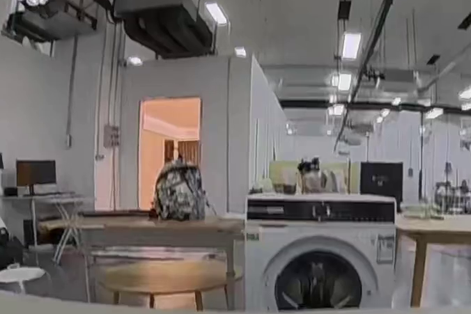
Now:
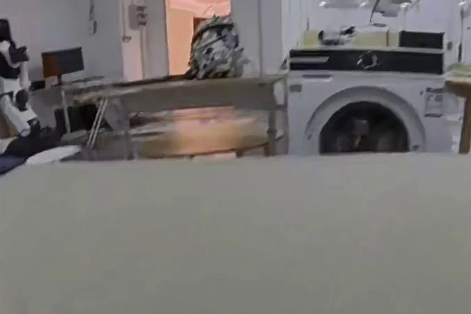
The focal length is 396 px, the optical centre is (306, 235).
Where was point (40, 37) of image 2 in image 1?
[17, 144]
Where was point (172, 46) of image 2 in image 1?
[142, 169]
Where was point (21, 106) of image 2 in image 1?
out of view
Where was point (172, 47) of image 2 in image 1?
[142, 170]
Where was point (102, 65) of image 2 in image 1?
[73, 180]
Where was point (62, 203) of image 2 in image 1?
out of view
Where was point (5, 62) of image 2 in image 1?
out of view
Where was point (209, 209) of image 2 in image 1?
out of view
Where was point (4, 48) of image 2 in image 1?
out of view
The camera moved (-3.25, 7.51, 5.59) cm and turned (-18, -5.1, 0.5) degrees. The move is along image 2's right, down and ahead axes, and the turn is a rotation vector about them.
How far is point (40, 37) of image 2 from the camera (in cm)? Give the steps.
In image 1: (17, 144)
Lens distortion: too large to triangulate
Depth by eye ≈ 438.5 cm
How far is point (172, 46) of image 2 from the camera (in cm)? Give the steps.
In image 1: (142, 169)
Lens distortion: too large to triangulate
Depth by eye ≈ 616.0 cm
